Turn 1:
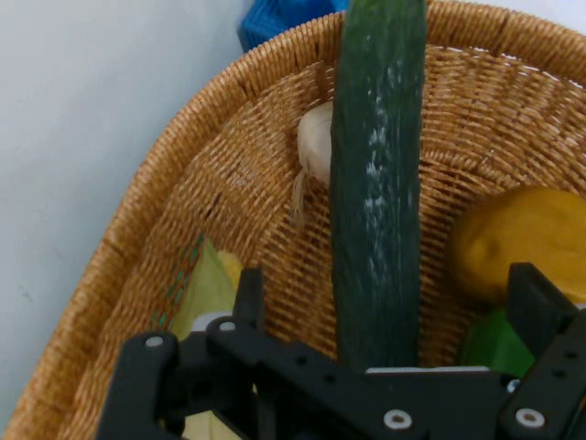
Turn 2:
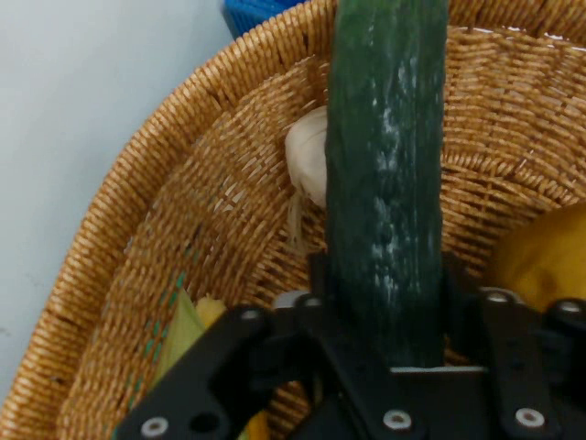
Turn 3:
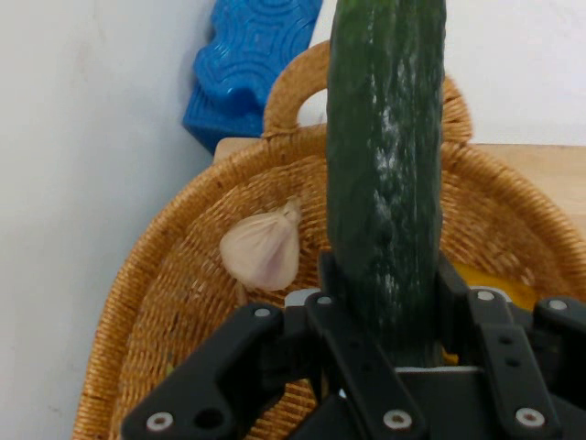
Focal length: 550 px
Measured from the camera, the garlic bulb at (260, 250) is 32.0 centimetres away.
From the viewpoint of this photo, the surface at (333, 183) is 17.0 centimetres away.
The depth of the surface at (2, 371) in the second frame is 38.6 centimetres.
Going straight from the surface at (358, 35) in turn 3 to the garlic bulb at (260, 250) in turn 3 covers 18.1 centimetres.
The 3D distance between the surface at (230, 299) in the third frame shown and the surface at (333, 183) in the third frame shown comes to 20.6 centimetres.
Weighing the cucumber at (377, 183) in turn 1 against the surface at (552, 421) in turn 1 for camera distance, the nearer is the surface at (552, 421) in turn 1.
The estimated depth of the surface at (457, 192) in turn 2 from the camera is 24.5 centimetres.
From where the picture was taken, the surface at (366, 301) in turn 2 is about 16.4 centimetres away.
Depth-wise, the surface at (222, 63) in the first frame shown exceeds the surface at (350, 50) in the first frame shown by 28.1 centimetres.
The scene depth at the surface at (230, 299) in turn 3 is 35.9 centimetres.
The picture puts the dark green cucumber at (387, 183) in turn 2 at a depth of 15.9 centimetres.
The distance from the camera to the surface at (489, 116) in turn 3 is 37.5 centimetres.
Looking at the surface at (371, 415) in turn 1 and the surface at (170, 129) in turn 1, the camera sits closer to the surface at (371, 415) in turn 1.
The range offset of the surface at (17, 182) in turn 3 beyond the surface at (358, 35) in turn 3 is 25.3 centimetres.
